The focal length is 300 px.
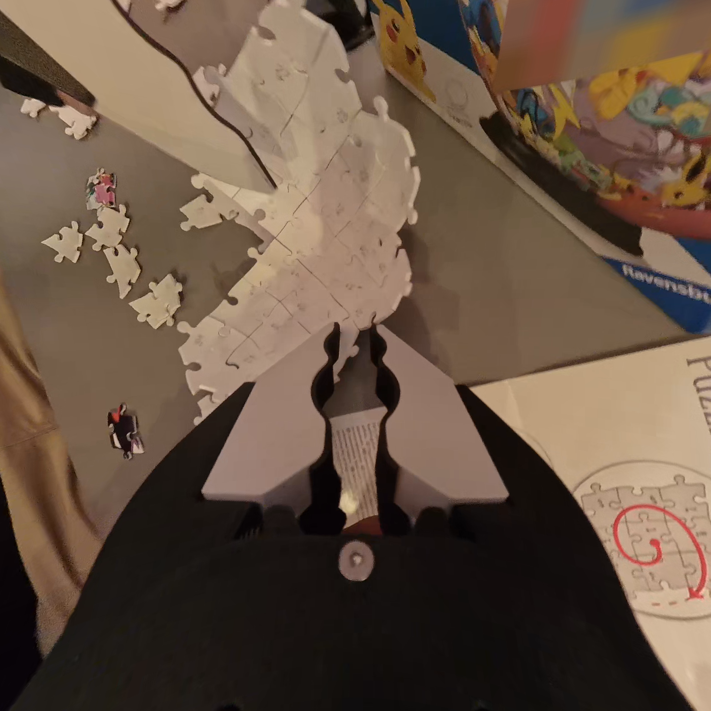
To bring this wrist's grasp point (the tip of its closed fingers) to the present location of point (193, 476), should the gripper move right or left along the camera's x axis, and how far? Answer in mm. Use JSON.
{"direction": "left", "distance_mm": 37}

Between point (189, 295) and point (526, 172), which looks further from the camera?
point (189, 295)

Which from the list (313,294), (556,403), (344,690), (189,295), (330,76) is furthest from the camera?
(189,295)

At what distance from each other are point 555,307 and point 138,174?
28.2cm

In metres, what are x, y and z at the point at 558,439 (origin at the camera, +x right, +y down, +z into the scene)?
(0.091, 0.038, 0.134)

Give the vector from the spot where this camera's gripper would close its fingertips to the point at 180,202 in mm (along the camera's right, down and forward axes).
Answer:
(-120, -90, 51)

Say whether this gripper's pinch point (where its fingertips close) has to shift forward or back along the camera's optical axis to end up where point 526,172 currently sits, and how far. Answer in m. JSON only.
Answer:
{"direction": "back", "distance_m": 0.026}

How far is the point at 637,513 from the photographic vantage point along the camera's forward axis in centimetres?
12.5

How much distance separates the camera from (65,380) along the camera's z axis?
24.0 centimetres

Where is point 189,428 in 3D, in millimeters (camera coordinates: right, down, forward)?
(-112, 49, 201)

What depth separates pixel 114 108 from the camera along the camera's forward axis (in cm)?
8.5

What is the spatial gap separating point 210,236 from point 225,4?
0.146 metres

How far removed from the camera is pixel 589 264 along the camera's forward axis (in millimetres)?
131

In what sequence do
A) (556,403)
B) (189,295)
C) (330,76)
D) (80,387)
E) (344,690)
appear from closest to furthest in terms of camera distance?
(344,690)
(330,76)
(556,403)
(189,295)
(80,387)

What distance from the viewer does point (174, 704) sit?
0.036m

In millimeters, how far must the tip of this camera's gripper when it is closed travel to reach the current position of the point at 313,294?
31

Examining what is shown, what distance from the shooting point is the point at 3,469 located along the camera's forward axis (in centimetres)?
24.6

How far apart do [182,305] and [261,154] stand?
0.113 m

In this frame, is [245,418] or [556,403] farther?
[556,403]

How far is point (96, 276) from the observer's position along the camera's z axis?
22.9cm

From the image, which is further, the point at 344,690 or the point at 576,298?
the point at 576,298

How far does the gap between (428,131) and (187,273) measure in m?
0.169

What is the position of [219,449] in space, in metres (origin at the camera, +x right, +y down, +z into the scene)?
(-0.033, 0.023, 0.073)

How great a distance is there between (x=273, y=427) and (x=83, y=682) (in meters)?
0.048

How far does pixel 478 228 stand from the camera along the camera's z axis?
0.477 feet

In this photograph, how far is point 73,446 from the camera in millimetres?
238

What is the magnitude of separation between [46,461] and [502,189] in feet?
1.318
